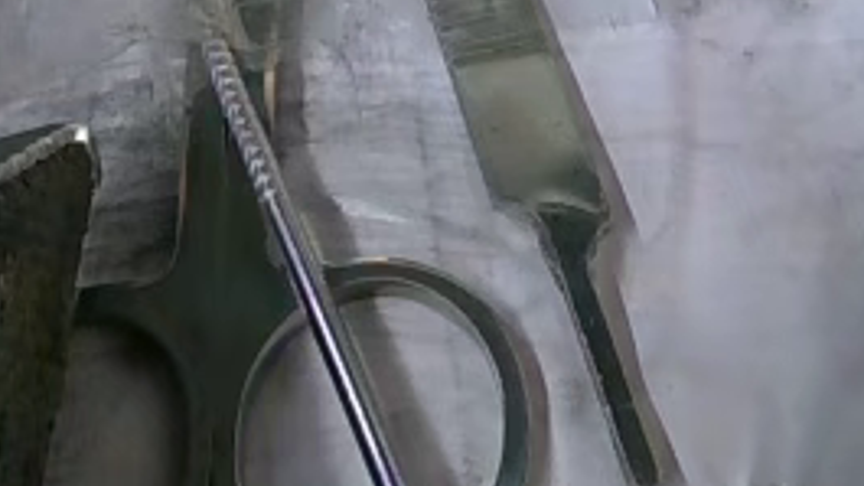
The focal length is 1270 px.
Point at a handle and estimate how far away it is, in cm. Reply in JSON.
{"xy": [568, 229], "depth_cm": 10.0}
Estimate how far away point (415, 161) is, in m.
0.106
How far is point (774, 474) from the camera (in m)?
0.087
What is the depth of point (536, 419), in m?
0.092
